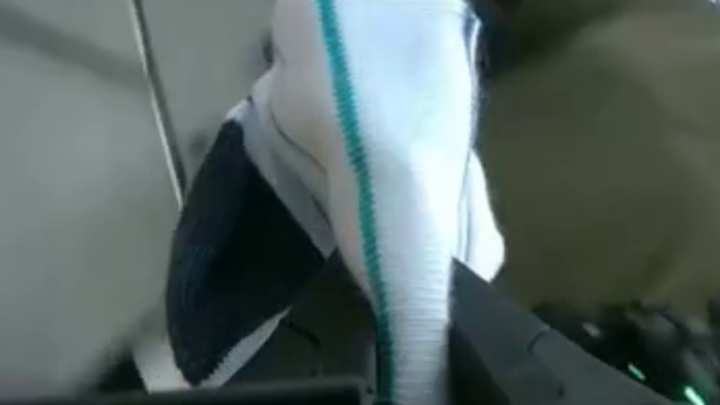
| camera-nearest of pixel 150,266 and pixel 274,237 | pixel 274,237 |
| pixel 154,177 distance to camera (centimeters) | 201 |
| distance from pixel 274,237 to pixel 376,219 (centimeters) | 6 |
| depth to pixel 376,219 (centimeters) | 9 |
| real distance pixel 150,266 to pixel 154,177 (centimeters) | 32 |
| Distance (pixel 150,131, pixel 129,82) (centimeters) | 17 |
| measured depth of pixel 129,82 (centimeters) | 209 |
